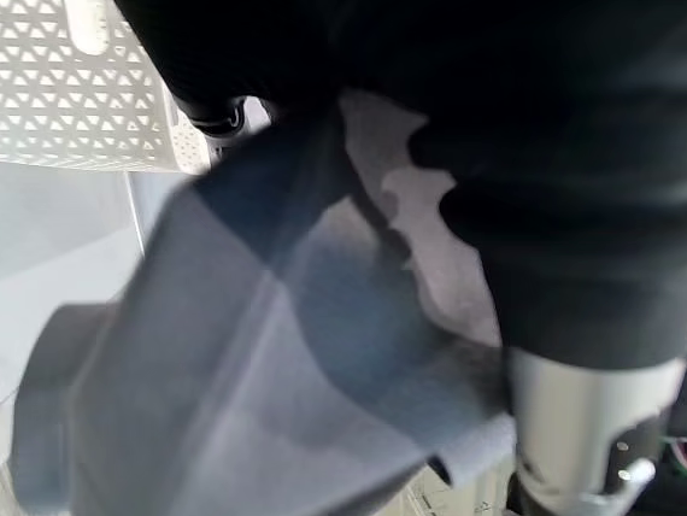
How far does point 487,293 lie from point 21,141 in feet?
1.114

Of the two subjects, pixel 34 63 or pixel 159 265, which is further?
pixel 34 63

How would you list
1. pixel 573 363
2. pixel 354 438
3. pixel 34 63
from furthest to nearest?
pixel 34 63
pixel 354 438
pixel 573 363

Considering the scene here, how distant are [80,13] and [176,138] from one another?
9.6 cm

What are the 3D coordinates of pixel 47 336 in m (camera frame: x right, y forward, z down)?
(-0.095, 0.119, 0.025)

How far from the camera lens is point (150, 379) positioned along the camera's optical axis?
8.7cm

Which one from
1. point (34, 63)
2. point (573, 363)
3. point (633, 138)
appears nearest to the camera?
point (633, 138)

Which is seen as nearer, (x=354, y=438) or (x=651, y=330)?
(x=651, y=330)

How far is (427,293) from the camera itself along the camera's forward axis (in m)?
0.087

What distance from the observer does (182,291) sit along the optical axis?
8.9 centimetres

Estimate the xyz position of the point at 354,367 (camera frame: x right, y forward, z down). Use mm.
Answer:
(3, 92, 27)

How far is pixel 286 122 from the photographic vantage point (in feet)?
0.291

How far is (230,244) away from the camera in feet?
0.283

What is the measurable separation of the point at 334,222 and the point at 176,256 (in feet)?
0.125

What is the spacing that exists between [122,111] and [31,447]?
258 mm

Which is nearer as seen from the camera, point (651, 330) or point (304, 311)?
point (651, 330)

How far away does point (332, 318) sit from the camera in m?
0.089

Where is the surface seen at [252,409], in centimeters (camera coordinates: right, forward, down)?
(-2.2, 9.1, 3.7)

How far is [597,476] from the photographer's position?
81mm

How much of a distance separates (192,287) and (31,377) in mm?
69

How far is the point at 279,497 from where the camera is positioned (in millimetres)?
96

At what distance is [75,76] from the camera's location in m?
0.270

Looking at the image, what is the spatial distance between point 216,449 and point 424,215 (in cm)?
7.4
